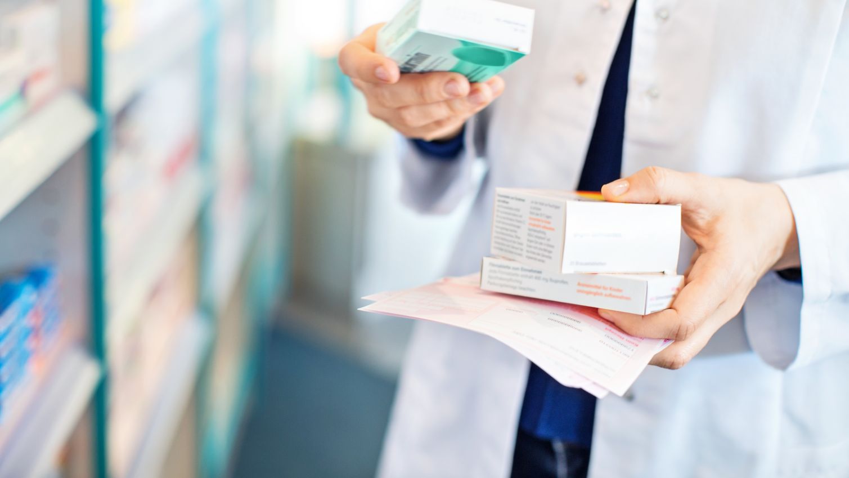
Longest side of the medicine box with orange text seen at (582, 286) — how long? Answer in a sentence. Tip to tip, the medicine box with orange text seen at (582, 286) measures about 0.110 m.
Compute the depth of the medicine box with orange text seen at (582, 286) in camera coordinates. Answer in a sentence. Measured from the camera, the medicine box with orange text seen at (582, 286) is 0.588 m away.
